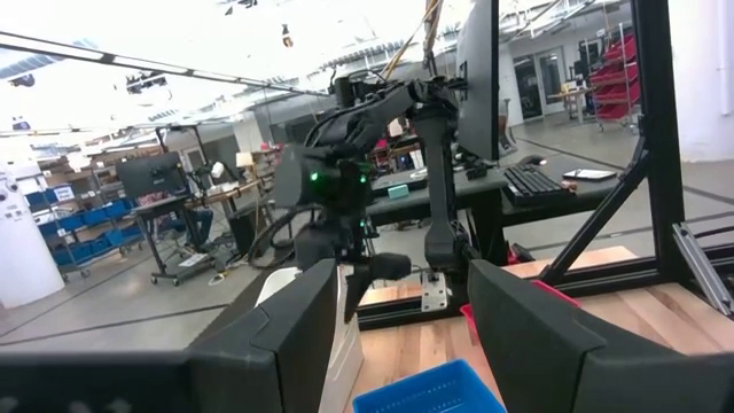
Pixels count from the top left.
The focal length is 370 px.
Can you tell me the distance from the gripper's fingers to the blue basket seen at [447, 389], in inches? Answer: The fingertips are 16.9 in from the blue basket seen at [447, 389].
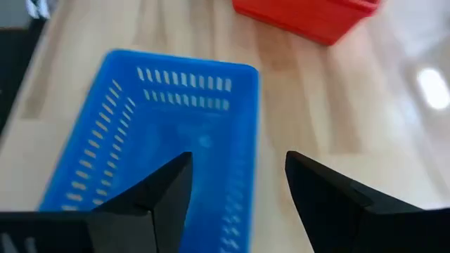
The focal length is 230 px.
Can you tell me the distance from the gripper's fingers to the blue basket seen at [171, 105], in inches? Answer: The fingertips are 4.7 in from the blue basket seen at [171, 105].
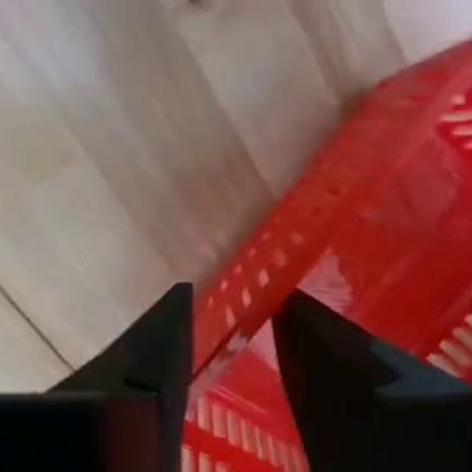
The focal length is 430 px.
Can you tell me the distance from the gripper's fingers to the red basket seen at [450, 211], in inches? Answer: The fingertips are 3.3 in from the red basket seen at [450, 211].
